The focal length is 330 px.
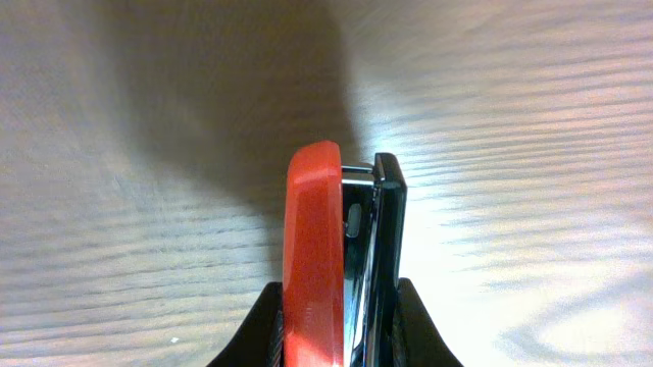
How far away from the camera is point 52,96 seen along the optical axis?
8.9 cm

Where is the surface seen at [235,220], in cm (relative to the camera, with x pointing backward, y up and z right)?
(-11.4, -1.3, -3.3)

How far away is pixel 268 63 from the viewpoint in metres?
0.09

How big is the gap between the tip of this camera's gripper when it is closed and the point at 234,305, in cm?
5.4

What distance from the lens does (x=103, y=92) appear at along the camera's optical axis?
0.09 m

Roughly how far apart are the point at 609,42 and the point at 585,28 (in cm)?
1.1

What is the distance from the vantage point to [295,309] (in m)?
0.07

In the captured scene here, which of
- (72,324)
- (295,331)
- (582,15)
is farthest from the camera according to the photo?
(72,324)

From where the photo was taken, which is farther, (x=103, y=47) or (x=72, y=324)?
(x=72, y=324)

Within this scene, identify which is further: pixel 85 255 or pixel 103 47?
pixel 85 255

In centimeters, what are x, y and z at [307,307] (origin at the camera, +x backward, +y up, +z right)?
(-7.0, -2.6, -0.5)

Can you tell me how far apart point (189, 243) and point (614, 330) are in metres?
0.21

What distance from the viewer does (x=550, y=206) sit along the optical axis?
12.9 centimetres

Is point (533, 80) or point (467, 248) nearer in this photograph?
point (533, 80)

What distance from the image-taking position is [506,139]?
0.11 meters

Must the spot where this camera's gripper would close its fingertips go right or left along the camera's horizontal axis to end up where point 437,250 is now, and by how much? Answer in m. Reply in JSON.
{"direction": "right", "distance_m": 0.044}

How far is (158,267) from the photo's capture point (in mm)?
119

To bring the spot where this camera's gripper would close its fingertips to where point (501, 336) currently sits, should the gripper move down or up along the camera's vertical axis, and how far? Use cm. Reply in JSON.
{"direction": "down", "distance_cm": 4.2}

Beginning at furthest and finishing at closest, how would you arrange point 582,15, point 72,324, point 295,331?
point 72,324, point 582,15, point 295,331

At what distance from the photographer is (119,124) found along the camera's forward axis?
0.10m

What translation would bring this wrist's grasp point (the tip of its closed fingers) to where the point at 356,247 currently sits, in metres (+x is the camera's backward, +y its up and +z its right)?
(0.018, 0.019, 0.007)

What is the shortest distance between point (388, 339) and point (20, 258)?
0.407 feet

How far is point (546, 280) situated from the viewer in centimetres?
14.8

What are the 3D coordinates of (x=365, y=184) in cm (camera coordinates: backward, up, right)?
(-7.7, 0.0, 0.8)

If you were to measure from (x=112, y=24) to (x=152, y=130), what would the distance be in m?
0.03

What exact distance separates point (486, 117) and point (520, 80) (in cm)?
1.5

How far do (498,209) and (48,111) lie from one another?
5.91 inches
